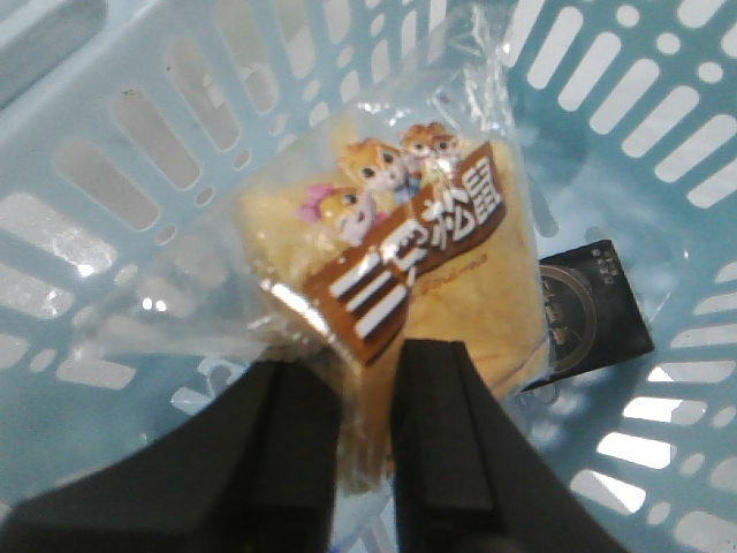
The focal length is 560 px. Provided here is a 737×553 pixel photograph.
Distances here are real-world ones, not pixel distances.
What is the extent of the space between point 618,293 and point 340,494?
18.6 centimetres

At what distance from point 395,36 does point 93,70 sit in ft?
0.459

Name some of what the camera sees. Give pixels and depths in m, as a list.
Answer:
- black-and-grey tissue (593,312): 0.251 m
- bread (403,265): 0.112 m

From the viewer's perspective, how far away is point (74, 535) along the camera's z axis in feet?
0.190

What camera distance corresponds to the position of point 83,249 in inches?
7.13

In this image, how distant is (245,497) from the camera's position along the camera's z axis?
0.073 meters

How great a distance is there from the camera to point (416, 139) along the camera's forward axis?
0.406ft

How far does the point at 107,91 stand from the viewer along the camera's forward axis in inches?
5.87

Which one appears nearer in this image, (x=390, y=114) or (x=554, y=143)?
(x=390, y=114)

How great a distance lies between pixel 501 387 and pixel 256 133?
0.130 m

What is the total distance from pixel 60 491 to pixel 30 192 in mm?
110

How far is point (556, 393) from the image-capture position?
0.266 metres

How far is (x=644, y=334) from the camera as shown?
0.249m

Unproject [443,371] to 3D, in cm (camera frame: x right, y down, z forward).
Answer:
(1.3, 2.2, 10.2)

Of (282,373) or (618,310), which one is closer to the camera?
(282,373)

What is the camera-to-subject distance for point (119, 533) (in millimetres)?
58

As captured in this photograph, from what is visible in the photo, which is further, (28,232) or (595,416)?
(595,416)

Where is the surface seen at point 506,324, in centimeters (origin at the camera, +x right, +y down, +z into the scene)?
(3.3, 1.8, 13.8)
